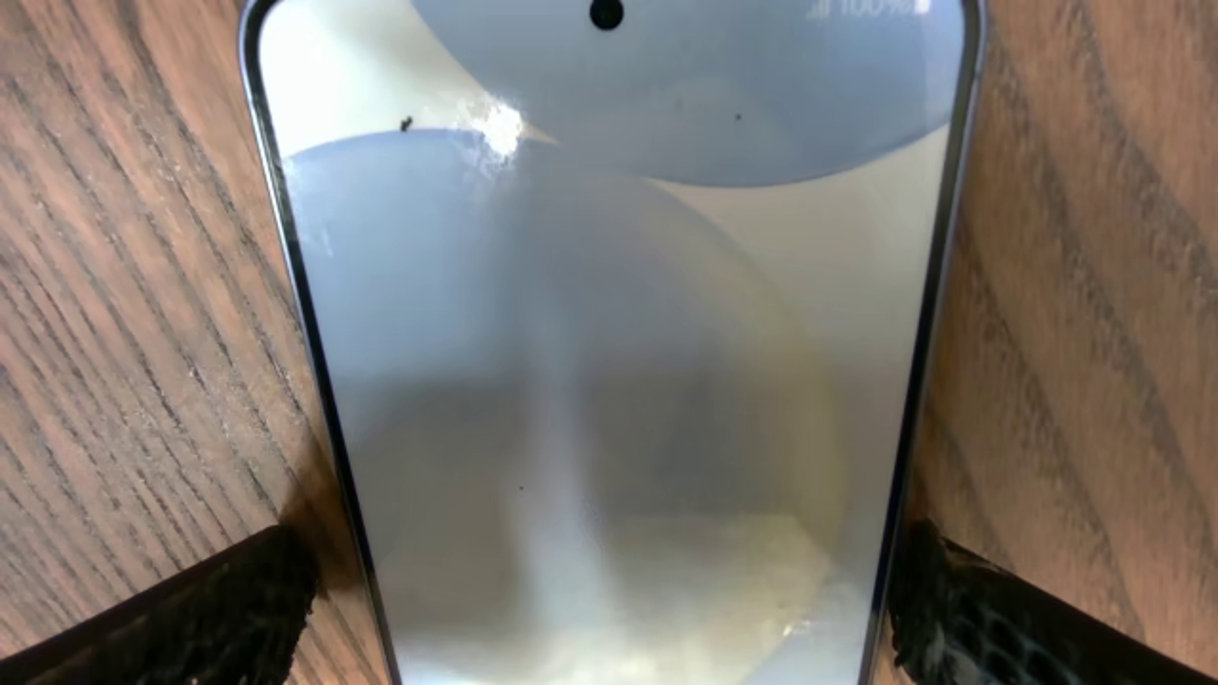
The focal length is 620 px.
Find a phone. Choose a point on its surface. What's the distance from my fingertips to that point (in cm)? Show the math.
Where the fingertips would meet: at (604, 562), depth ≈ 9.5 cm
Phone: at (609, 343), depth ≈ 7.9 cm
Forward = object depth - fingertip depth = 7.9 - 9.5 = -1.6 cm
Right of the fingertips ≈ 0.1 cm
Down from the fingertips ≈ -3.4 cm
Total distance = sqrt(forward^2 + right^2 + down^2) = sqrt((-1.6)^2 + 0.1^2 + (-3.4)^2) = 3.8 cm
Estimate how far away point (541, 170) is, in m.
0.071
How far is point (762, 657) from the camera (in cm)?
10.1
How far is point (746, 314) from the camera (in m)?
0.078
